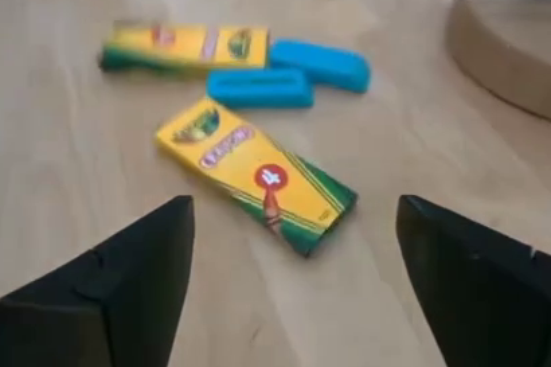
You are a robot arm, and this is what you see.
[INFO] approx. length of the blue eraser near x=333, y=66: 2.3 inches.
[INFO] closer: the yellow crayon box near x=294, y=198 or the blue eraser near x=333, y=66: The yellow crayon box.
